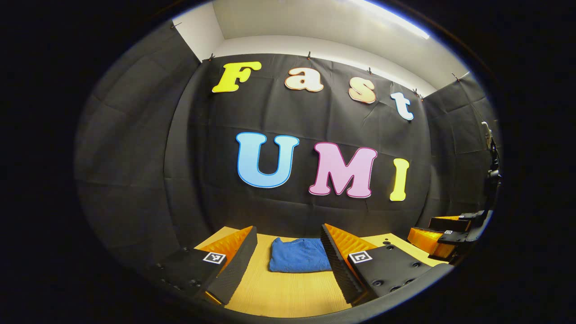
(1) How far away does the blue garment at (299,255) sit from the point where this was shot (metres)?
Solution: Approximately 0.502 metres.
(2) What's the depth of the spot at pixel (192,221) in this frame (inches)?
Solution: Approximately 28.6 inches.
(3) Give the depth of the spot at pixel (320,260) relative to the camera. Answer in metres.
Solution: Approximately 0.445 metres.
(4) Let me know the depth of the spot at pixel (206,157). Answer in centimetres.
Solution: Approximately 77.0 centimetres.
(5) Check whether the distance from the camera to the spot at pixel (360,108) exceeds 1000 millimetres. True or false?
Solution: False.
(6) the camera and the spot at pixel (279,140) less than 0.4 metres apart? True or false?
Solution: False.
